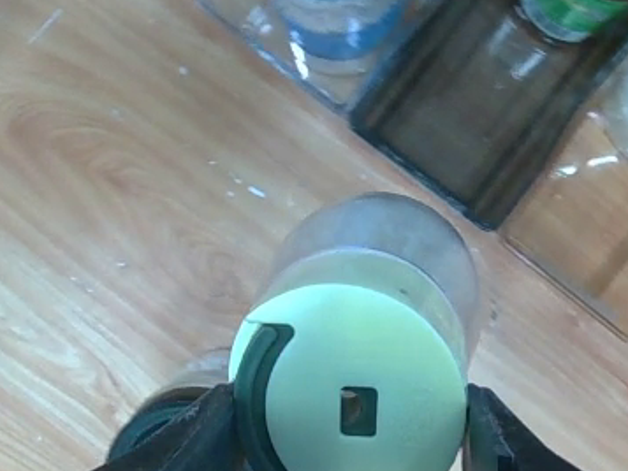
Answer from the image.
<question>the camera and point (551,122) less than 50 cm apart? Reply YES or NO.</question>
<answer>YES</answer>
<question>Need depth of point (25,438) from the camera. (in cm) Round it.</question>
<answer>40 cm</answer>
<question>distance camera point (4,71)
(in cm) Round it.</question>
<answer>40 cm</answer>
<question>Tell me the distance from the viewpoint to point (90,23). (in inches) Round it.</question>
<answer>16 in</answer>
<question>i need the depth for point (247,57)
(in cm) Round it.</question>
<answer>39 cm</answer>
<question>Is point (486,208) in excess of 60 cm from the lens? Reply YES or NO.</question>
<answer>NO</answer>
